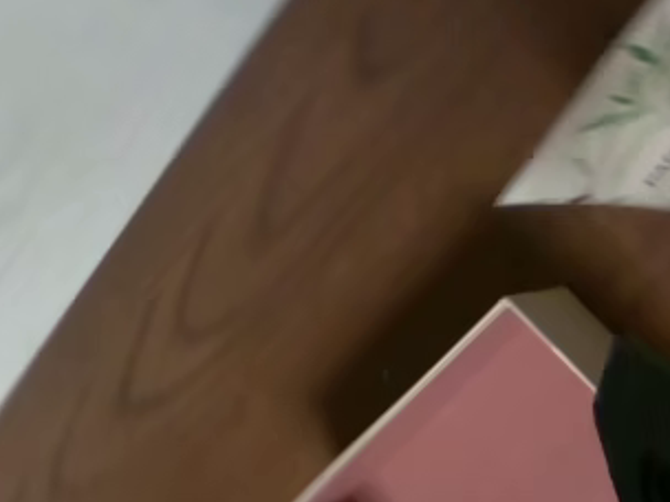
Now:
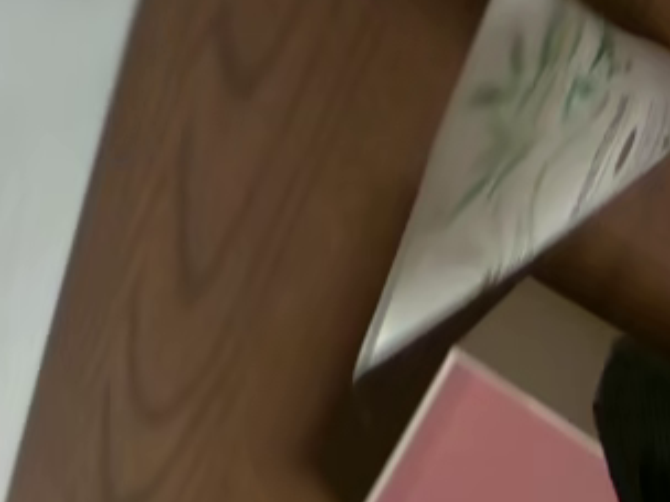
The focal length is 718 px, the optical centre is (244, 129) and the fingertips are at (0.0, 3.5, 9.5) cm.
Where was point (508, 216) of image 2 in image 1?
[612, 157]
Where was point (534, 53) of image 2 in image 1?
out of view
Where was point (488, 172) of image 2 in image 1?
[615, 111]
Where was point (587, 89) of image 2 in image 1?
out of view
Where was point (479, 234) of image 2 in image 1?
[592, 155]
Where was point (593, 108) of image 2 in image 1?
out of view
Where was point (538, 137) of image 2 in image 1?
[652, 106]
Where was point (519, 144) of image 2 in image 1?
[639, 104]
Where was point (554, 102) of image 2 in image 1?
out of view
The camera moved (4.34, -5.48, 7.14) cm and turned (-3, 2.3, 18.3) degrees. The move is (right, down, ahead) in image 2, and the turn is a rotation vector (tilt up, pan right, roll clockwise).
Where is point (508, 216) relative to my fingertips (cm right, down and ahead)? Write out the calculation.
Same point in image 1: (612, 157)
Lens distortion: small
With the camera's turn undone = (612, 157) rotated by (3, -2.3, -18.3) degrees = (562, 9)
Parallax in y = 9 − 216 = -207 px
Pixels from centre = 9 − 129 = -120 px
Depth = (focal length × move down − pixels from centre × move ahead) / parallax = (718 × (-5.48) − (-120) × 7.14) / (-207) = (-3934.64 − (-856.8)) / (-207) = -3077.84 / (-207) = 14.9 cm
Right of the camera = (x − centre x) × depth / focal length = (508 − 244) × 14.9 / 718 = 5.5 cm
Down from the camera = (y − centre y) × depth / focal length = (216 − 129) × 14.9 / 718 = 1.8 cm
Offset = (right, down, depth) − fingertips = (5.5, 1.8, 14.9) − (0.0, 3.5, 9.5) = (5.5, -1.7, 5.4) cm
Between the fingers? no
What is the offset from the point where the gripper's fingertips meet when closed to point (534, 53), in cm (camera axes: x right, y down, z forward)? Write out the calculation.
Same point in image 1: out of view, so can't triangulate
Depth by eye ≈ 12.2 cm
Right of the camera = (x − centre x) × depth / focal length = (534 − 244) × 12.2 / 718 = 4.9 cm
Down from the camera = (y − centre y) × depth / focal length = (53 − 129) × 12.2 / 718 = -1.3 cm
Offset = (right, down, depth) − fingertips = (4.9, -1.3, 12.2) − (0.0, 3.5, 9.5) = (4.9, -4.8, 2.7) cm
Between the fingers? no
